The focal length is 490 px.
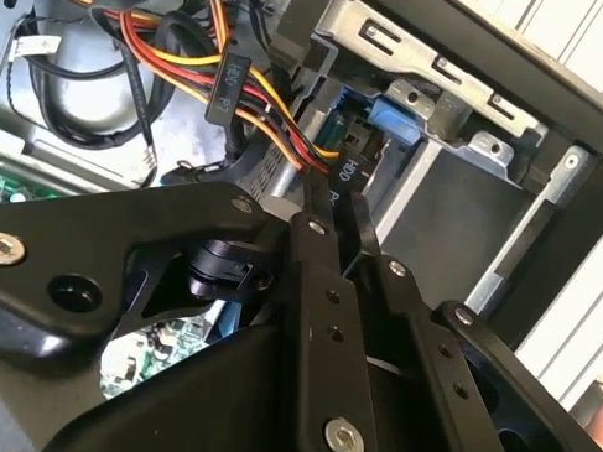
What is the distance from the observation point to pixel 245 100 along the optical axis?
0.157 m

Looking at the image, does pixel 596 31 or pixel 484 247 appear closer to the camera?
pixel 484 247

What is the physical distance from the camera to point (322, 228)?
127 mm

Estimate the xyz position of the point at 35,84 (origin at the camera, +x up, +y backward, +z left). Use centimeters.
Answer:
(7.8, -27.1, 14.8)

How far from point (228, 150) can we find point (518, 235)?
12.0 cm

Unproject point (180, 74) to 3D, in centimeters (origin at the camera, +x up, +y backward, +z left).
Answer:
(4.6, -15.0, 3.7)

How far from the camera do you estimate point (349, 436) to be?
2.57 inches

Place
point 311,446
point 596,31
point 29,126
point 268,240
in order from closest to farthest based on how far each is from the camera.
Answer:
point 311,446 → point 268,240 → point 29,126 → point 596,31

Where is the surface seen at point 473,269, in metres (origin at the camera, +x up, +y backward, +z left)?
(-0.017, -0.187, -0.066)

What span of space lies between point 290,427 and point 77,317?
0.105 ft

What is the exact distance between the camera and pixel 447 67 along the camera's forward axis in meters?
0.143

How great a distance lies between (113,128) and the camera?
0.292 m

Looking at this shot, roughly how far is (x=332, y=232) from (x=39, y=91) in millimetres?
223

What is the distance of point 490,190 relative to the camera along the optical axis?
20.3 centimetres

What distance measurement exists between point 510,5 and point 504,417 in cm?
29.1

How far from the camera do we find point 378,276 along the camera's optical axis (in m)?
0.119

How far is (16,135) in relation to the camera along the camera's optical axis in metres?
0.283

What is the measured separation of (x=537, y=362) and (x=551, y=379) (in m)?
0.028

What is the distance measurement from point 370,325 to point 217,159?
0.219 m

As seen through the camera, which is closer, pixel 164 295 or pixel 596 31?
pixel 164 295

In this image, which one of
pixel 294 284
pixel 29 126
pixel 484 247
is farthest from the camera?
pixel 29 126

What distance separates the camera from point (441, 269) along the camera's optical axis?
222 mm

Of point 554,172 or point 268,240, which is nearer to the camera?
point 268,240
